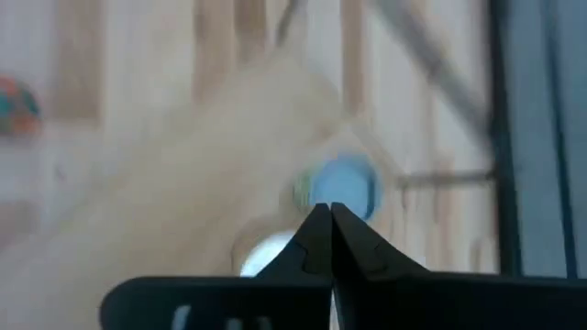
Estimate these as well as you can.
> Given the point at (149, 172) and the point at (479, 255), return the one closer to the camera.
The point at (149, 172)
> Of the point at (156, 44) and the point at (162, 254), which one is farther from the camera?
The point at (156, 44)
> Which is more close to camera, the point at (17, 264) or the point at (106, 159)?
The point at (17, 264)
> How much distance lies between the point at (156, 44) and the point at (17, 264), point to point?
Around 9.4in
> If I'm looking through this camera, how far away is the point at (187, 215)?
Around 10.6in
> Please determine how far apart the point at (149, 172) and the point at (106, 159) are.
Around 2.7in
